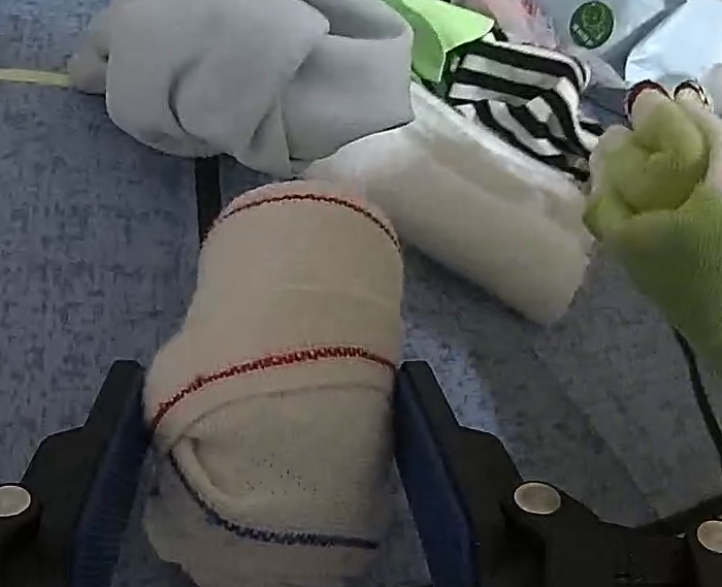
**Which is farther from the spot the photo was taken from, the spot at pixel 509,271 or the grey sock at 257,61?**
the spot at pixel 509,271

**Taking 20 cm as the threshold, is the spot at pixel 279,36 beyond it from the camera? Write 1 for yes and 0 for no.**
0

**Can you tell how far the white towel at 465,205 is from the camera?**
~18.2 cm

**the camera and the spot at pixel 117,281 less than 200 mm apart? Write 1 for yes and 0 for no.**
1

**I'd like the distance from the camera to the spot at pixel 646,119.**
~11.2 cm

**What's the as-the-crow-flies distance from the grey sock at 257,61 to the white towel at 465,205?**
~7.5 cm

